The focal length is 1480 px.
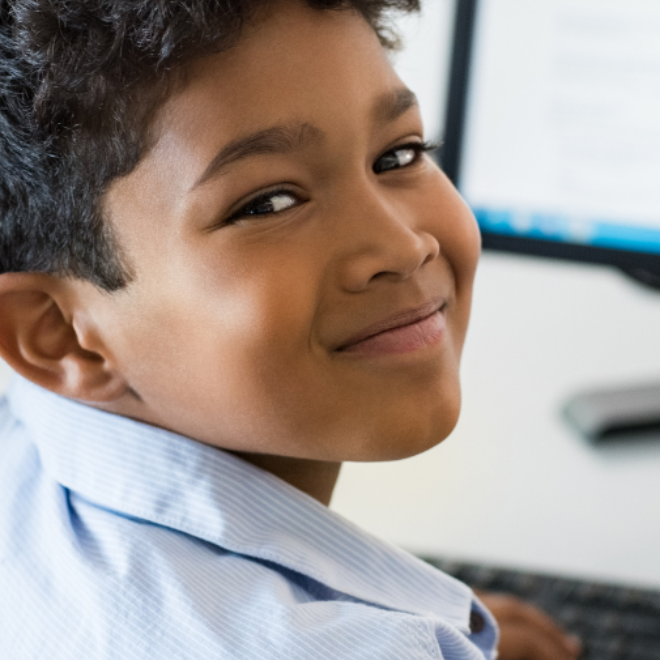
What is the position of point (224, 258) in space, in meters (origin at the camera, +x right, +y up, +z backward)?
(-0.04, 0.03, -0.62)

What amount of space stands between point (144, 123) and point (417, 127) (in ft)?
0.46

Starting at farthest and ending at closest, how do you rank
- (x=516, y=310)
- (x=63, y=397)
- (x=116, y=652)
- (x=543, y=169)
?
1. (x=516, y=310)
2. (x=543, y=169)
3. (x=63, y=397)
4. (x=116, y=652)

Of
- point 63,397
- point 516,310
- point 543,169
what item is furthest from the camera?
point 516,310

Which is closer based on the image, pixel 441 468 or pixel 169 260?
pixel 169 260

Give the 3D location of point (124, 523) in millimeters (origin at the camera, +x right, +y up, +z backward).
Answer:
(-89, -84, -642)

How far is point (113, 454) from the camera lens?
0.66 meters

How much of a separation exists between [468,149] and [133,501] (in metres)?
0.53

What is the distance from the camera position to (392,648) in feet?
1.89

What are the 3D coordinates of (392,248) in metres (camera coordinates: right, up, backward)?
(0.03, 0.03, -0.64)

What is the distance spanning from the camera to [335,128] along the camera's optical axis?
0.63 meters

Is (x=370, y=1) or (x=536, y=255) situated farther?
(x=536, y=255)

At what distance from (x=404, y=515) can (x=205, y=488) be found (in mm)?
403

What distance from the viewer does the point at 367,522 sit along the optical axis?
1013 millimetres

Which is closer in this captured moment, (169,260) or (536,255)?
(169,260)

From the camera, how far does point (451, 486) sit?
107cm

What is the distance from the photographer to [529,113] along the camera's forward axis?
1.08 m

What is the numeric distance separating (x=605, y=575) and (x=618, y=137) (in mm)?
314

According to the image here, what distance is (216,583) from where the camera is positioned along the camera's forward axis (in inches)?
23.9

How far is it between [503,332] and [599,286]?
0.15m

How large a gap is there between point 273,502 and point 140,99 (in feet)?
0.61

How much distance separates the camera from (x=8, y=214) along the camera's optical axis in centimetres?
67

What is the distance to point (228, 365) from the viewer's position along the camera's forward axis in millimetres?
629
